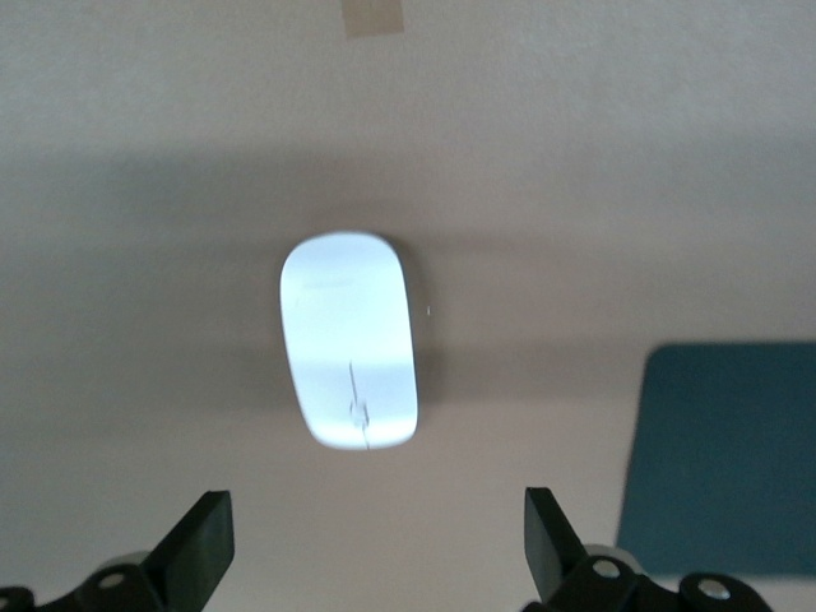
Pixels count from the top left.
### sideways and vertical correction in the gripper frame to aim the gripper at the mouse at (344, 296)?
0.020 m to the left / 0.064 m up

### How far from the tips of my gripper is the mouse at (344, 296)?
0.094 m

